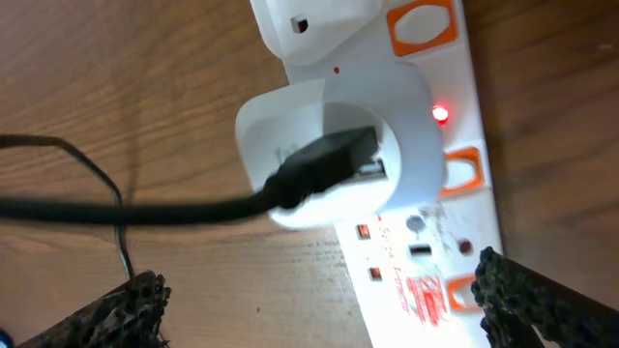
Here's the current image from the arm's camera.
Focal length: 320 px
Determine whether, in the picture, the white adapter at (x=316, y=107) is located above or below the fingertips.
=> above
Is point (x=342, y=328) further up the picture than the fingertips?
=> no
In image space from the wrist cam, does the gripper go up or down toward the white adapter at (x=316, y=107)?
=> up
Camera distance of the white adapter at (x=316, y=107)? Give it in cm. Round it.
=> 9
